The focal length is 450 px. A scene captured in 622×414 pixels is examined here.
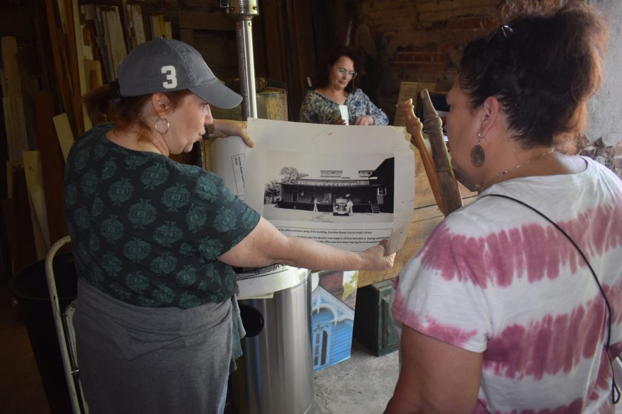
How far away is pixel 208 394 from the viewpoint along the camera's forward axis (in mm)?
1224

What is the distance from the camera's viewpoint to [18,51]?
11.5 feet

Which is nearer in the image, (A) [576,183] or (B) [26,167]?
(A) [576,183]

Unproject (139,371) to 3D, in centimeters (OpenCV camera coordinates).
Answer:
(-43, 42, 113)

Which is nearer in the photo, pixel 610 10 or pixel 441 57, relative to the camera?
pixel 610 10

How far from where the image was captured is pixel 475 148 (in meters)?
0.82

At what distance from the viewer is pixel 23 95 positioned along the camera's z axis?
3475 millimetres

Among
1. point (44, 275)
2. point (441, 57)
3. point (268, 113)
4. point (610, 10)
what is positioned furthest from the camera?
point (441, 57)

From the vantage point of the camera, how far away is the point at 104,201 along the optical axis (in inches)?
38.4

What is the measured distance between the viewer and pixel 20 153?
3.46 meters

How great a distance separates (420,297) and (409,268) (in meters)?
0.06

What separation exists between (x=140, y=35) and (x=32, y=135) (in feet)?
3.77

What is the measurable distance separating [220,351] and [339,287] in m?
1.13

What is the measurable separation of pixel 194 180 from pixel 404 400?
586 mm

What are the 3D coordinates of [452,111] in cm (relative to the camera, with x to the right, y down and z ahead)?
(27, -18, 85)

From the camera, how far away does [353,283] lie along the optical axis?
232cm

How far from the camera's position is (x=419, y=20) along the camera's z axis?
377 centimetres

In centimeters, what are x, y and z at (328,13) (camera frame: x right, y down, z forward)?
(19, -202, 469)

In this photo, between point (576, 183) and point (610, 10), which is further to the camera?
point (610, 10)

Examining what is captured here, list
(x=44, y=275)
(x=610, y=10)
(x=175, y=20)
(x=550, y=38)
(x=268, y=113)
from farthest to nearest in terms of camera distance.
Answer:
(x=175, y=20) > (x=610, y=10) > (x=268, y=113) > (x=44, y=275) > (x=550, y=38)

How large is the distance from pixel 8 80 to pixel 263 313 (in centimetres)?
298

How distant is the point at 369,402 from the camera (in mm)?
2189

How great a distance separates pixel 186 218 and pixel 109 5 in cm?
331
